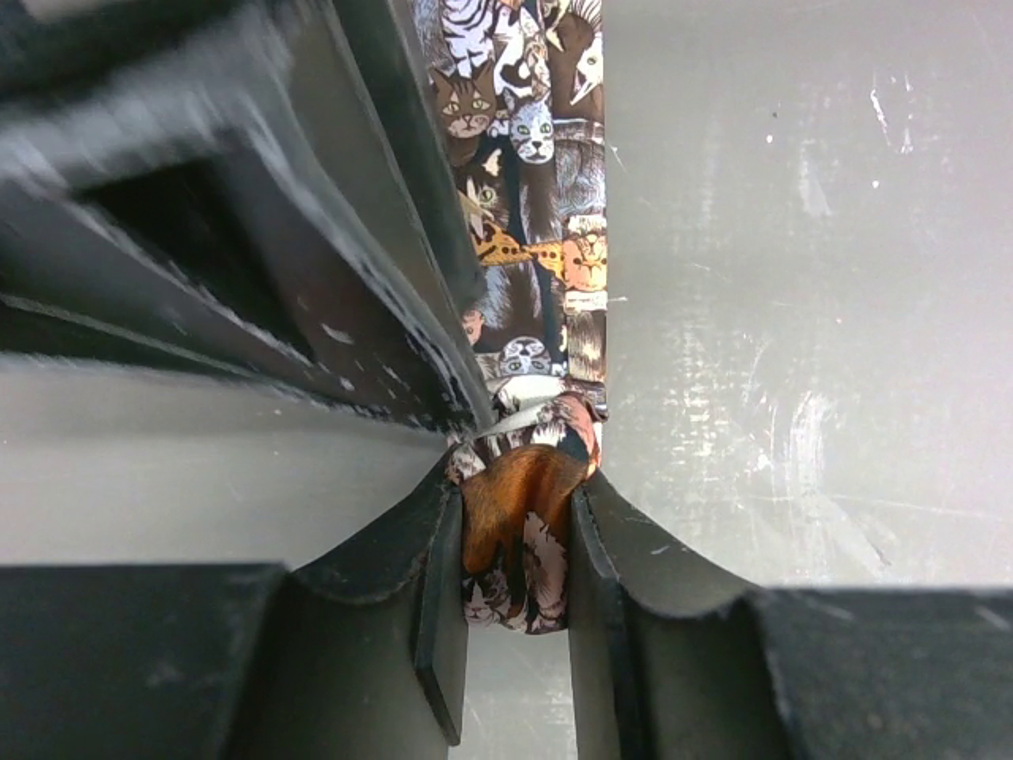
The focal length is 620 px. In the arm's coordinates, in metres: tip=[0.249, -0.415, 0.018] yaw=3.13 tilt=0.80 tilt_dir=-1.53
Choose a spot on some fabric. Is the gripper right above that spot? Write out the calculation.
Fabric: at (515, 64)
Where the gripper would land: (518, 460)
Offset right in the image ≈ 0.001 m
Offset up in the image ≈ 0.088 m
Image right, in the arm's axes = (cos(yaw), sin(yaw)) = (cos(3.13), sin(3.13)) = (-1.000, 0.012)
Image up, in the arm's axes = (-sin(yaw), cos(yaw)) = (-0.012, -1.000)
Move = offset right × image right + offset up × image up = 0.001 × (-1.000, 0.012) + 0.088 × (-0.012, -1.000) = (-0.002, -0.088) m
Target = tip + move = (0.249, -0.415) + (-0.002, -0.088) = (0.247, -0.503) m
Distance to move = √((-0.002)² + (-0.088)²) = 0.088 m
Lined up (within 0.02 m)? 0.088 ≥ 0.02, so no
